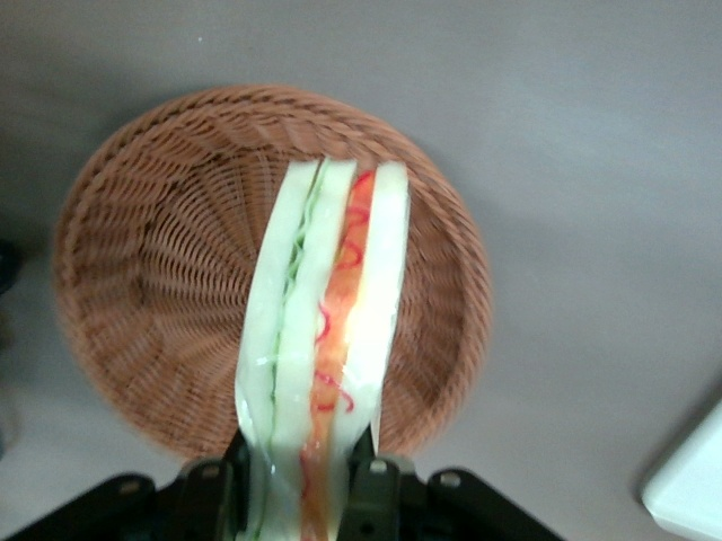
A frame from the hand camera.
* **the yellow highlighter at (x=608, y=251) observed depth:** can't see any yellow highlighter
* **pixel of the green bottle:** not found
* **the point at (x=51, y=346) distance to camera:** 37.1 centimetres
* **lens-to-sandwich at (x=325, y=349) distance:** 13.1 centimetres
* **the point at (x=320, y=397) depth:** 12.8 centimetres
